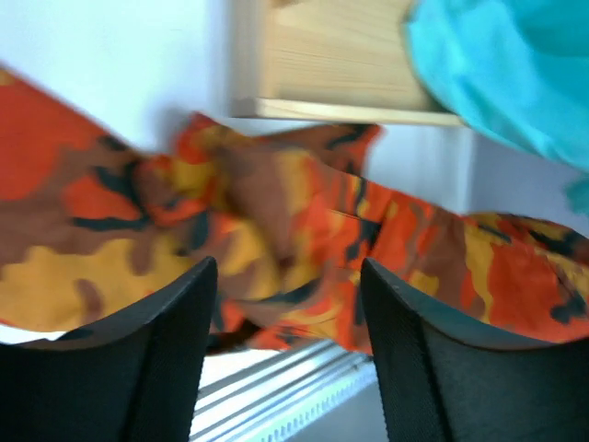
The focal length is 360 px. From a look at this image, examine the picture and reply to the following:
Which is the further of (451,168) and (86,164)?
(451,168)

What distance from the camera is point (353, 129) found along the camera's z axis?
1.474 feet

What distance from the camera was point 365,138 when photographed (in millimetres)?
457

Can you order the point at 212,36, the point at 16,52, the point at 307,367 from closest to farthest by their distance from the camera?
1. the point at 16,52
2. the point at 212,36
3. the point at 307,367

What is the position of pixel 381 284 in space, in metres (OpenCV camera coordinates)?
(0.029, 0.021, 0.121)

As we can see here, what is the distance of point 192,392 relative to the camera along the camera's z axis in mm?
115

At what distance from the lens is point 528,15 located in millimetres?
550

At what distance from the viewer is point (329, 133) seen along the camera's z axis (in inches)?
16.92

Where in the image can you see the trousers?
(277, 211)

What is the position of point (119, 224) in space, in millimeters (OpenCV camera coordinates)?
(-140, 1, 285)

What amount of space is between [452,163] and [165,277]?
1.753 ft

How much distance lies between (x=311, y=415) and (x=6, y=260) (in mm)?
441

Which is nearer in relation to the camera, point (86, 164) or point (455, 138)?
point (86, 164)

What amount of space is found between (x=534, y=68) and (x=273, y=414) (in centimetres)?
65.7

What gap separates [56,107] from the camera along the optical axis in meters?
0.259

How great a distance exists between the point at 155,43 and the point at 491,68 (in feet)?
1.645

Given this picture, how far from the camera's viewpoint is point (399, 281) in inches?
4.70

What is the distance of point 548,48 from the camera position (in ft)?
1.862
